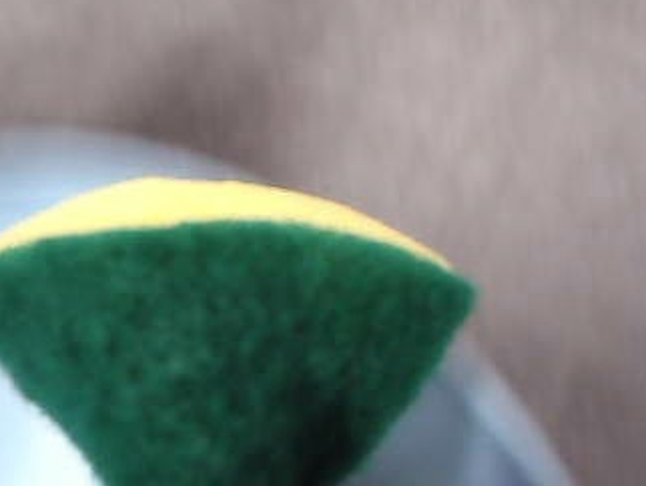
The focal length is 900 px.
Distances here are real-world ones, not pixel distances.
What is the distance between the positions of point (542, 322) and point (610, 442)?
4.1 centimetres

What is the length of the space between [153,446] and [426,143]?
0.800 ft

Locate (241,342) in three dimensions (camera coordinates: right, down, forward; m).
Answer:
(-0.008, 0.010, 0.090)

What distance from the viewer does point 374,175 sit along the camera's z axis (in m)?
0.317

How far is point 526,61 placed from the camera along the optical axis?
0.333 meters

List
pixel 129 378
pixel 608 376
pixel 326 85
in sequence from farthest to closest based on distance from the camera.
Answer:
1. pixel 326 85
2. pixel 608 376
3. pixel 129 378

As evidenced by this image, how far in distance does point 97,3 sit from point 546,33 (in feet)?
0.558

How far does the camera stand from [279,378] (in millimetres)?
92

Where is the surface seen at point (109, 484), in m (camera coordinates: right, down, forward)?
(-0.023, 0.026, 0.093)

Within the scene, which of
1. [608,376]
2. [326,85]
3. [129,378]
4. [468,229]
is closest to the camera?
[129,378]

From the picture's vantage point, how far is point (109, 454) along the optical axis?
0.091m

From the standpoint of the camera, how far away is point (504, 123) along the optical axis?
322 mm

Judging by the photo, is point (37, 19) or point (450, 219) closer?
point (450, 219)

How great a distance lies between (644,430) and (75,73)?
23.3cm

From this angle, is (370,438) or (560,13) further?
(560,13)

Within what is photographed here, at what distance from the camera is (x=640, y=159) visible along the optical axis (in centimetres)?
31.2

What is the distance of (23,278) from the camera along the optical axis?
0.091 meters

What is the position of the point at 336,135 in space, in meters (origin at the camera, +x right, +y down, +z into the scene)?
(0.004, -0.038, 0.324)

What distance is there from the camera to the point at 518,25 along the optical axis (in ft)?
1.116

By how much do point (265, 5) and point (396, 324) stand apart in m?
0.271

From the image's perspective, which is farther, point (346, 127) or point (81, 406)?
point (346, 127)

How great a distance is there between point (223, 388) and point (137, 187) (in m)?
0.032

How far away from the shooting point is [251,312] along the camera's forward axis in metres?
0.090
